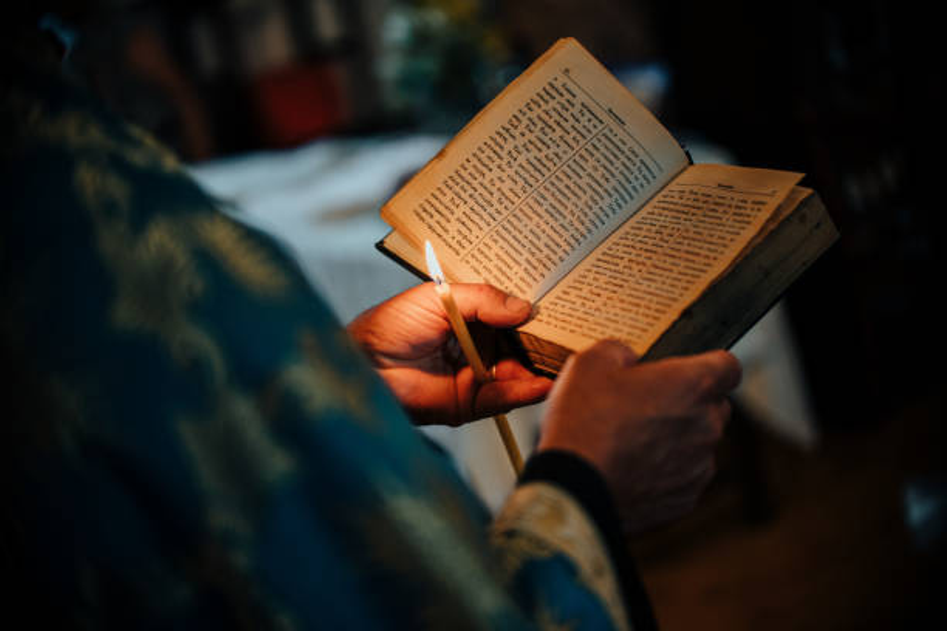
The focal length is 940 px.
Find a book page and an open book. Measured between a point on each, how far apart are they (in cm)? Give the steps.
Book page: pixel (537, 177), depth ≈ 49.2 cm
Open book: pixel (605, 218), depth ≈ 49.2 cm
Difference across the image ≈ 4.2 cm
Depth difference = 49.2 - 49.2 = 0.0 cm
Straight-line distance = sqrt(difference across the image^2 + depth difference^2) = sqrt(4.2^2 + 0.0^2) = 4.2 cm
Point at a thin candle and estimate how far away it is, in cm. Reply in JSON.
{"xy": [468, 350], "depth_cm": 46.0}
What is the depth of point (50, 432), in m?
0.32
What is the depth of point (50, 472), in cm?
32.2
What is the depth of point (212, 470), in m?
0.32
